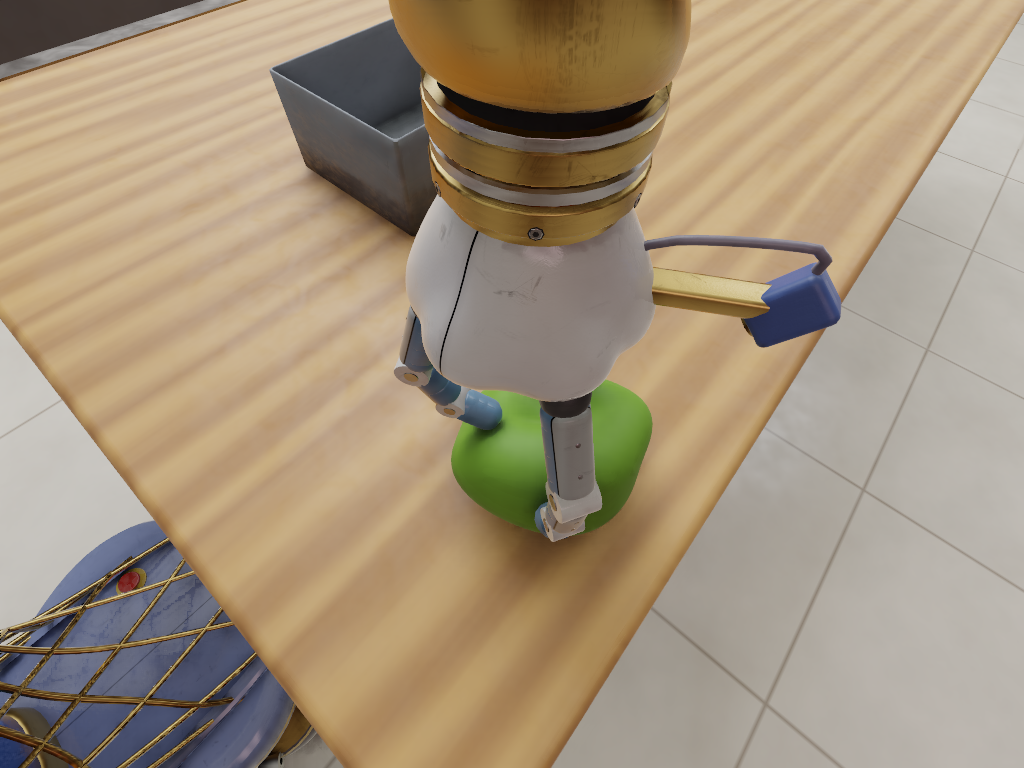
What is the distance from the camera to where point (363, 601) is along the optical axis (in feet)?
0.944

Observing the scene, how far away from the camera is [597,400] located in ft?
0.884

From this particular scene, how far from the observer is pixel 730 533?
1127 millimetres

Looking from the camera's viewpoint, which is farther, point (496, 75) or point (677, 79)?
point (677, 79)

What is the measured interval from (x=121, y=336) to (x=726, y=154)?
654 mm

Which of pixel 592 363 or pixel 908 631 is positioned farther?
pixel 908 631

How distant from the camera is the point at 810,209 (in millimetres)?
502

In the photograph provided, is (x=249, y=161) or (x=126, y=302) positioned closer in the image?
(x=126, y=302)

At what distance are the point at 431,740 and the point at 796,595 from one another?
110.3 centimetres

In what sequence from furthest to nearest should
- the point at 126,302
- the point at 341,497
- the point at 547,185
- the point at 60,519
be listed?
the point at 60,519 → the point at 126,302 → the point at 341,497 → the point at 547,185

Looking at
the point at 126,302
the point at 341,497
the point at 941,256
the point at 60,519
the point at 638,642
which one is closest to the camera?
the point at 341,497

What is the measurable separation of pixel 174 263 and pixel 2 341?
5.017ft

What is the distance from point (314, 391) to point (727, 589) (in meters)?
1.060

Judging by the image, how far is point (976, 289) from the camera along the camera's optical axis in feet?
5.204

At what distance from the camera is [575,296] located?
0.130 meters

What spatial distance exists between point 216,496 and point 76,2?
104.46 inches

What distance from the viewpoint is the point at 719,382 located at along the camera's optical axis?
0.380m

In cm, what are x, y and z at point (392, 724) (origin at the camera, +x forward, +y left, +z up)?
(25.5, 6.6, -18.9)

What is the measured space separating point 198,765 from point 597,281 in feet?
3.068

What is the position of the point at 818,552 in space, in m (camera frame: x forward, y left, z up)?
(1.108, -0.737, -0.405)

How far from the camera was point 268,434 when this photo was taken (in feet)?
1.135

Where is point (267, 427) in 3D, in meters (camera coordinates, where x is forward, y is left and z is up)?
(0.349, 0.185, -0.033)

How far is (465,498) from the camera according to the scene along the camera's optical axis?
324mm
